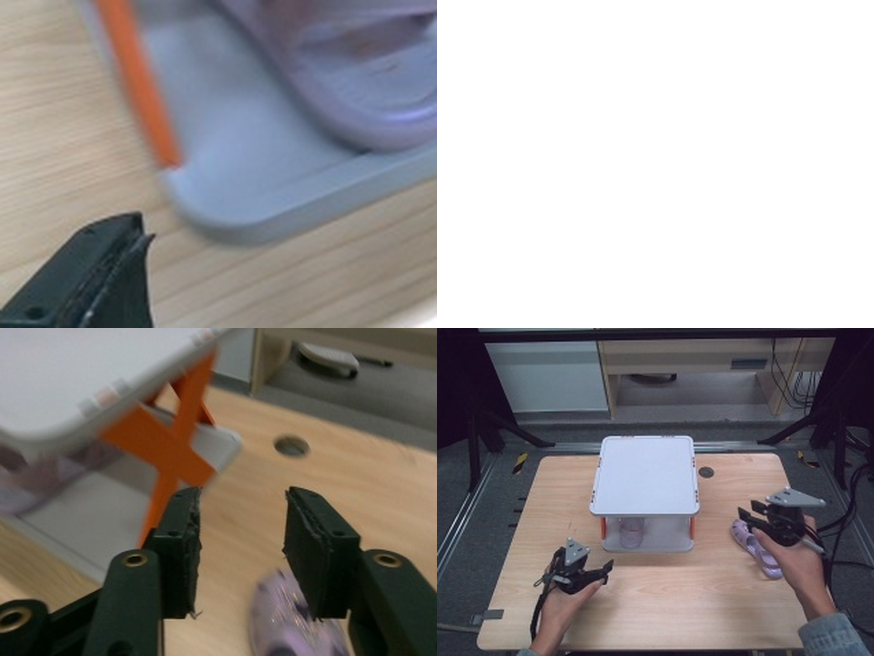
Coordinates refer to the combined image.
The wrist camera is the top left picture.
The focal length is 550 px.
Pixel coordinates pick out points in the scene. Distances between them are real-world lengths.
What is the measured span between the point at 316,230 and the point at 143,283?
0.284 feet

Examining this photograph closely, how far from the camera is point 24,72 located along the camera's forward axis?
0.747ft

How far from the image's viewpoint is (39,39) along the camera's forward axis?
24.1 cm

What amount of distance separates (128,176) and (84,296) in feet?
0.379

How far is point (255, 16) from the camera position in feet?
0.676

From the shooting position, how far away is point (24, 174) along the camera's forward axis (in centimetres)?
19.3

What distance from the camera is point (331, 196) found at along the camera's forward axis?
16.7 cm

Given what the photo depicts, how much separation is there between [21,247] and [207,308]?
61 millimetres

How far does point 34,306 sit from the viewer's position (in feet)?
0.232

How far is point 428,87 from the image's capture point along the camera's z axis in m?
0.171

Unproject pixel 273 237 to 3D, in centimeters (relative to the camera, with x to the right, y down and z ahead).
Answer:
(1.7, 2.3, 16.8)

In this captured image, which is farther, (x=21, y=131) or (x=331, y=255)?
(x=21, y=131)

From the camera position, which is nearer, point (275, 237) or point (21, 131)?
point (275, 237)

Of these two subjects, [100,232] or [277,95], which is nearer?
[100,232]

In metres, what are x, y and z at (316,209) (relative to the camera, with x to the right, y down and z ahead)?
(0.030, 0.014, 0.168)

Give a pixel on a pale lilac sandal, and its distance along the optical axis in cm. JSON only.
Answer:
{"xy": [369, 52], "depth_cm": 18.3}

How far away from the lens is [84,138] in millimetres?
202

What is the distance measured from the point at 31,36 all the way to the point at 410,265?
0.178 meters
